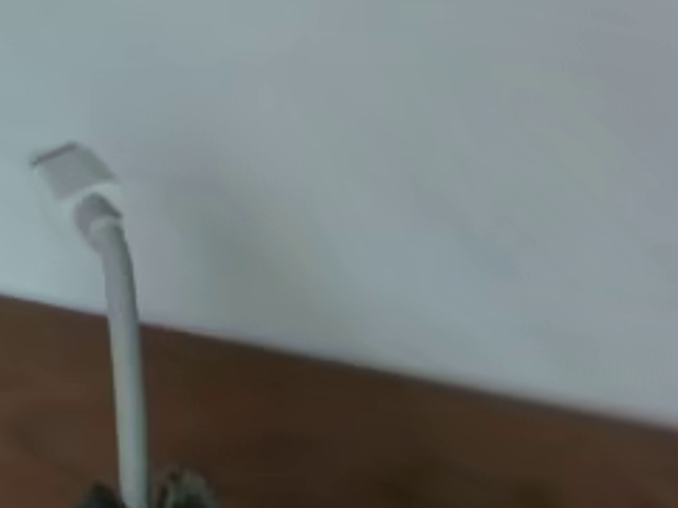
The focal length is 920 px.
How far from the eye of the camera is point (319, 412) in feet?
2.101

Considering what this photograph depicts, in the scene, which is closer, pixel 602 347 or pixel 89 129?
pixel 89 129

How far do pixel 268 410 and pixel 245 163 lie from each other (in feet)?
0.592

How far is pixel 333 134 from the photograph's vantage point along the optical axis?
0.532 meters

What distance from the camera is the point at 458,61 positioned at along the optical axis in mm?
500

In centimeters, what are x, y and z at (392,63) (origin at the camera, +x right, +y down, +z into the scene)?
(2.6, -10.0, 50.0)

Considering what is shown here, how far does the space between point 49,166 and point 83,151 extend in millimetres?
25

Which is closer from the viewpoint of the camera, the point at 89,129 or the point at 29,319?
the point at 89,129

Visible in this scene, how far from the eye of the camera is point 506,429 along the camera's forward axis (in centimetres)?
67.2

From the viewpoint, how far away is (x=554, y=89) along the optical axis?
513 millimetres

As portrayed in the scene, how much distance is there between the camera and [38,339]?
62.1cm

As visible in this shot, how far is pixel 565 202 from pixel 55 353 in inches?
13.30

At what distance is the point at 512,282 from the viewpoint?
0.616 meters

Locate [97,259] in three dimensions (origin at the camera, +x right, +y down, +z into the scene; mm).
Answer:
(-162, 4, 607)

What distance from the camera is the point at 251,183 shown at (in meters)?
0.558

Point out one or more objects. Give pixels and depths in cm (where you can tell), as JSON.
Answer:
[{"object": "white cable", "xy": [126, 344]}, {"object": "pale wall", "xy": [500, 100], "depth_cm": 51.8}]

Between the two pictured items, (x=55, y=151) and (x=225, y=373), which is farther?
(x=225, y=373)

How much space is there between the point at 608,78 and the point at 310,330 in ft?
0.837
